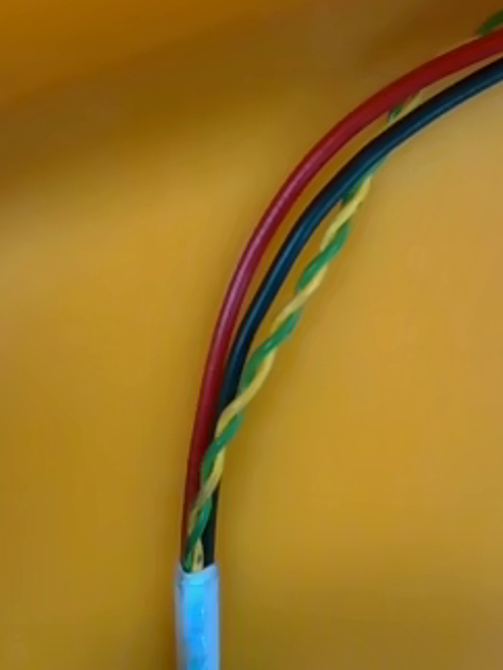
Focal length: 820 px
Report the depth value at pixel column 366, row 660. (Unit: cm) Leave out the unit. 9.8
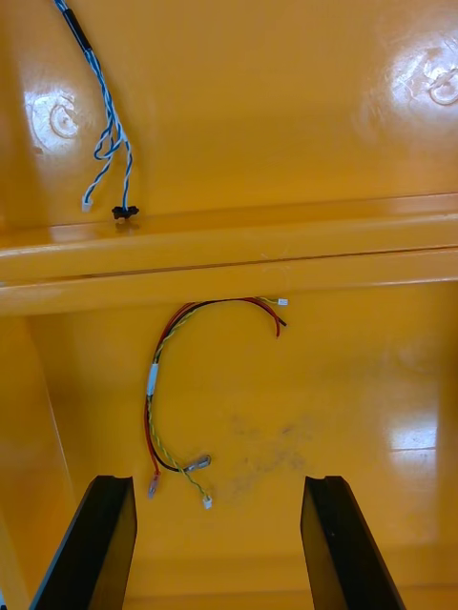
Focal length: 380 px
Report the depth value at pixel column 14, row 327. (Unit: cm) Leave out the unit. 22.6
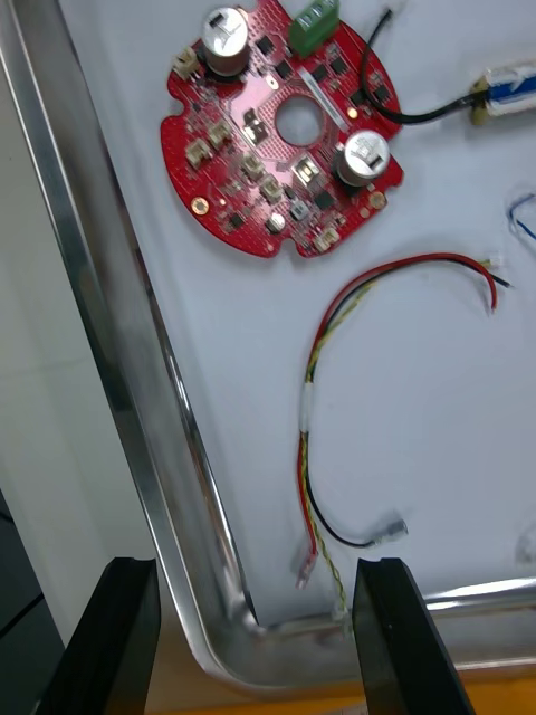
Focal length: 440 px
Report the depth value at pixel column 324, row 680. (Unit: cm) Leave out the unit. 21.0
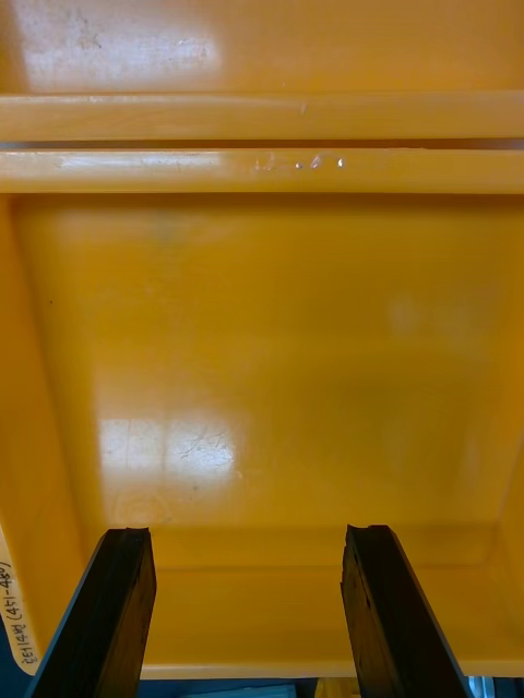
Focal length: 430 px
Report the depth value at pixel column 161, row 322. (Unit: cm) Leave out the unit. 24.4
